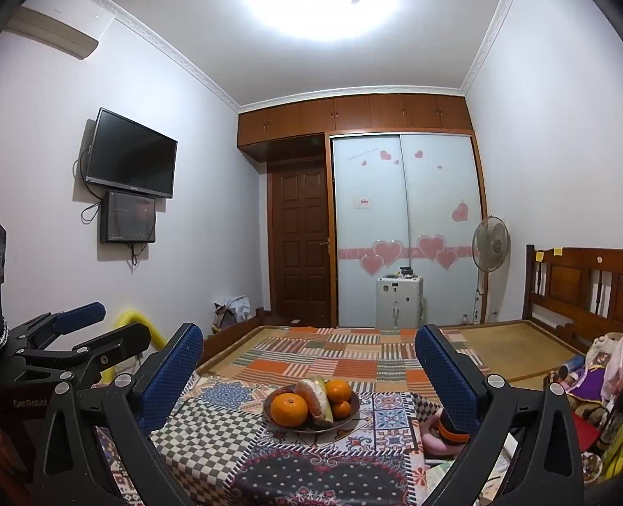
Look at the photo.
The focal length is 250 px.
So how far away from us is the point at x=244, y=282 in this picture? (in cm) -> 278.7
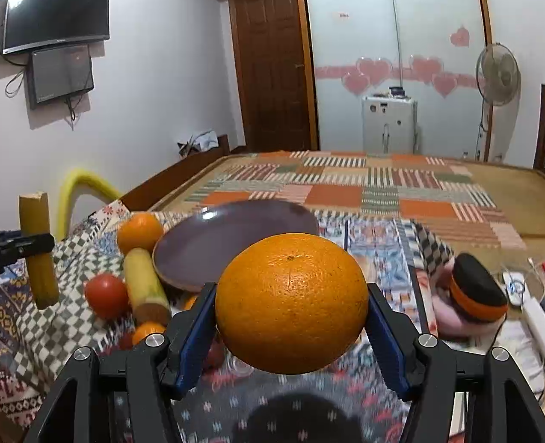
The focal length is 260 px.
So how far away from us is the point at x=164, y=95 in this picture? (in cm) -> 175.2
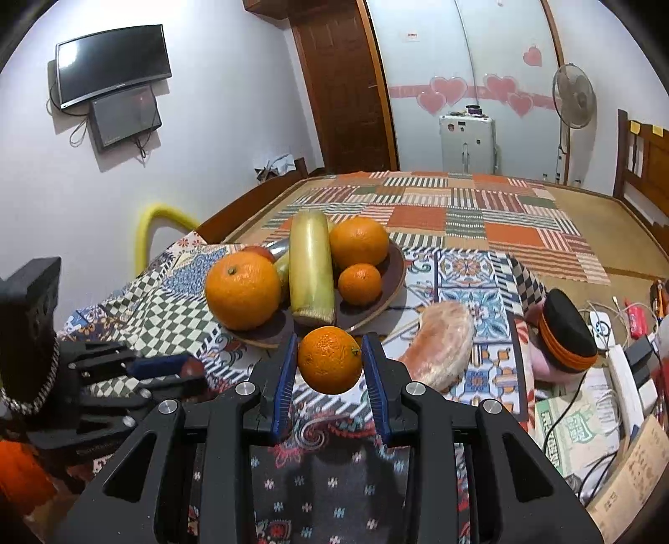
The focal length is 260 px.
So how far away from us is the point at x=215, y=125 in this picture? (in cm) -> 145.7
